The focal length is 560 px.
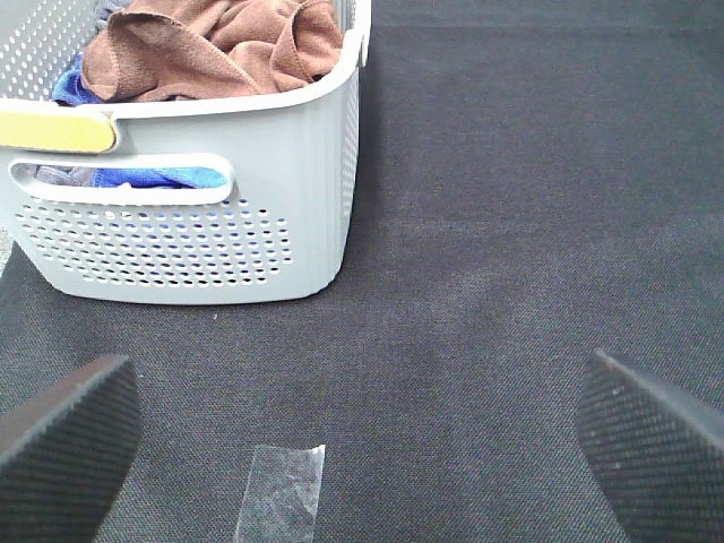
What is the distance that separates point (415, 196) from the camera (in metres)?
0.50

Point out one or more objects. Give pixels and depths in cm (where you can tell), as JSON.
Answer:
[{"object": "grey basket", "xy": [205, 226], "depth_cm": 34.4}, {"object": "brown towel", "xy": [216, 46]}]

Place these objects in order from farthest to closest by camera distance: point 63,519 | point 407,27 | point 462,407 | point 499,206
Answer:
1. point 407,27
2. point 499,206
3. point 462,407
4. point 63,519

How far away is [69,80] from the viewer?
0.48 meters

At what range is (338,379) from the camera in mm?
386

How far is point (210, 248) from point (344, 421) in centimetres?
14.3

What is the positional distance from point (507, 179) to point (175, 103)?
330 millimetres

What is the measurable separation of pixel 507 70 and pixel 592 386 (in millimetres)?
573

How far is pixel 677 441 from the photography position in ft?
0.29

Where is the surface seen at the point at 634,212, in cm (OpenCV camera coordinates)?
(23.7, -3.0, 48.6)

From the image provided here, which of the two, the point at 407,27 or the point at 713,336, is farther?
the point at 407,27

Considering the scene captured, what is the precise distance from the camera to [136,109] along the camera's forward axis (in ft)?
0.90

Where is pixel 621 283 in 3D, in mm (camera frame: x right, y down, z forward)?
(203, 28, 437)

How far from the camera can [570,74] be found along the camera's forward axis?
624mm

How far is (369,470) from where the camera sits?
0.35 m

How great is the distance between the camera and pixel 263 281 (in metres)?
0.40

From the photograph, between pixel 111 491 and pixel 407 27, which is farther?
pixel 407 27

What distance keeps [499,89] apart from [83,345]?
18.49 inches
